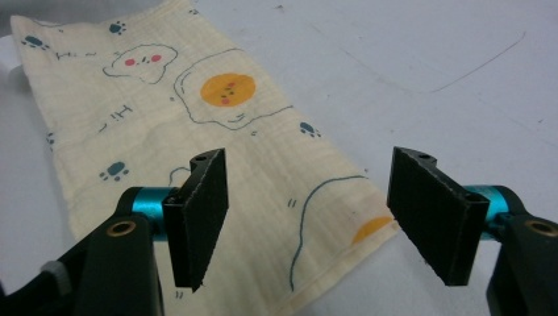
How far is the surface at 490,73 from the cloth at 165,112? 9.3in
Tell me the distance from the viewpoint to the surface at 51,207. 6.5in
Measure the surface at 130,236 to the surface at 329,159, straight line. 5.0in
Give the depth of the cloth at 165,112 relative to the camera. 8.0in
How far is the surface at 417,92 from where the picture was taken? 7.8in
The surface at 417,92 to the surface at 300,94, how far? 3.2in
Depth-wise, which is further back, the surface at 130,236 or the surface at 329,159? the surface at 329,159
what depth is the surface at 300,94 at 8.1in
